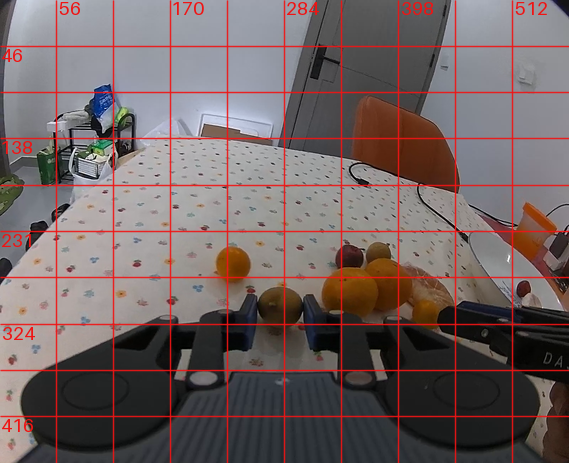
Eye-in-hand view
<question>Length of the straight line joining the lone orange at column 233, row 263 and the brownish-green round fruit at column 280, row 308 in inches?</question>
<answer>About 2.2 inches.</answer>
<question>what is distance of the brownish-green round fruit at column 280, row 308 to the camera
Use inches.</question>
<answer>About 5.6 inches.</answer>
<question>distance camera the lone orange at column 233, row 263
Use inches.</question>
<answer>About 7.2 inches.</answer>
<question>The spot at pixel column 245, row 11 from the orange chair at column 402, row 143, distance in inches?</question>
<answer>About 51.2 inches.</answer>
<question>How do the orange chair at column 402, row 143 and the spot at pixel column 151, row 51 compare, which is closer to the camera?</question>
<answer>The orange chair at column 402, row 143.</answer>
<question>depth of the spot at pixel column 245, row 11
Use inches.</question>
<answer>About 44.8 inches.</answer>
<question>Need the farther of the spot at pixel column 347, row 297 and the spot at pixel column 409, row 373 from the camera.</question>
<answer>The spot at pixel column 347, row 297.</answer>
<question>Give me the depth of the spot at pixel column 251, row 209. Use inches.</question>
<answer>About 11.0 inches.</answer>
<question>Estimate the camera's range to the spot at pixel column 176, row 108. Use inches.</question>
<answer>About 57.7 inches.</answer>
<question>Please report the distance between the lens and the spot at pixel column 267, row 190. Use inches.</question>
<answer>About 12.9 inches.</answer>
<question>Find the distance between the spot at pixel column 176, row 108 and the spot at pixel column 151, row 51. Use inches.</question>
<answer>About 17.7 inches.</answer>
